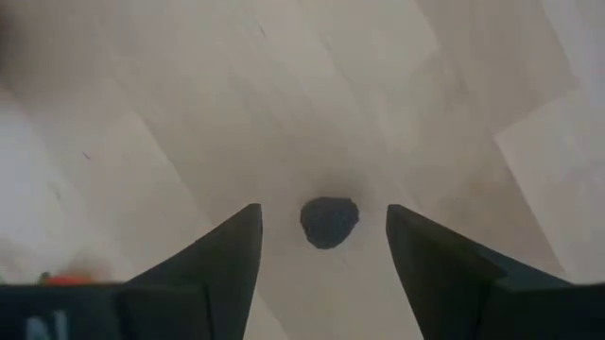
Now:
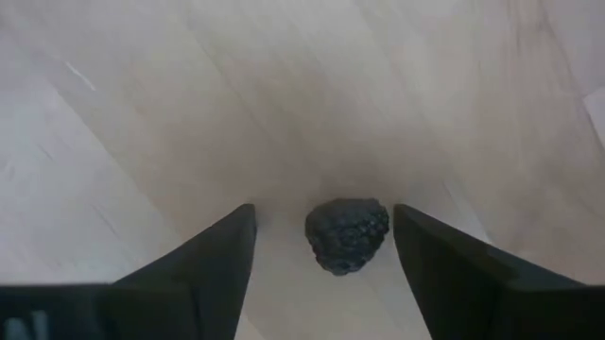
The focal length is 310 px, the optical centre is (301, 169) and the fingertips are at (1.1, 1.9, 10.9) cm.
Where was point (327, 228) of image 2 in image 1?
[315, 217]
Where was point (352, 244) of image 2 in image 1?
[332, 229]
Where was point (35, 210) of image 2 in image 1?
[113, 202]
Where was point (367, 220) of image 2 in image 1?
[343, 213]
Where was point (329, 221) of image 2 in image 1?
[317, 213]
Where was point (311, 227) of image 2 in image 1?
[304, 216]
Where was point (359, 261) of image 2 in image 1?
[337, 240]
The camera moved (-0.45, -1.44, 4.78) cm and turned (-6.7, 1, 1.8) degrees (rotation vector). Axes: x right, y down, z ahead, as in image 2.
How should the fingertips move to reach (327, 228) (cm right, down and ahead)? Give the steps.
In image 1: (315, 217)
Lens distortion: small
With the camera's turn undone = (315, 217) rotated by (6.7, -1, -1.8) degrees = (310, 180)
Shift in y = 180 - 228 = -48 px
Pixels from centre = 180 - 169 = 11 px
Depth = (focal length · move down - pixels from centre · move ahead) / shift = (310 · (-1.44) - 11 · 4.78) / (-48) = (-446.4 - 52.58) / (-48) = -498.98 / (-48) = 10.4 cm
Right of the camera = (x - centre x) · depth / focal length = (327 - 301) · 10.4 / 310 = 0.9 cm
Down from the camera = (y - centre y) · depth / focal length = (228 - 169) · 10.4 / 310 = 2.0 cm
Offset = (right, down, depth) - fingertips = (0.9, 2.0, 10.4) - (1.1, 1.9, 10.9) = (-0.2, 0.1, -0.5) cm
If I closed now, would that point be between the fingertips? yes
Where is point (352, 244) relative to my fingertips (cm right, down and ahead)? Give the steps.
In image 1: (332, 229)
Lens distortion: small
With the camera's turn undone = (332, 229) rotated by (6.7, -1, -1.8) degrees = (327, 191)
Shift in y = 191 - 244 = -53 px
Pixels from centre = 191 - 169 = 22 px
Depth = (focal length · move down - pixels from centre · move ahead) / shift = (310 · (-1.44) - 22 · 4.78) / (-53) = (-446.4 - 105.16) / (-53) = -551.56 / (-53) = 10.4 cm
Right of the camera = (x - centre x) · depth / focal length = (352 - 301) · 10.4 / 310 = 1.7 cm
Down from the camera = (y - centre y) · depth / focal length = (244 - 169) · 10.4 / 310 = 2.5 cm
Offset = (right, down, depth) - fingertips = (1.7, 2.5, 10.4) - (1.1, 1.9, 10.9) = (0.6, 0.6, -0.5) cm
If I closed now, would that point be between the fingertips? yes
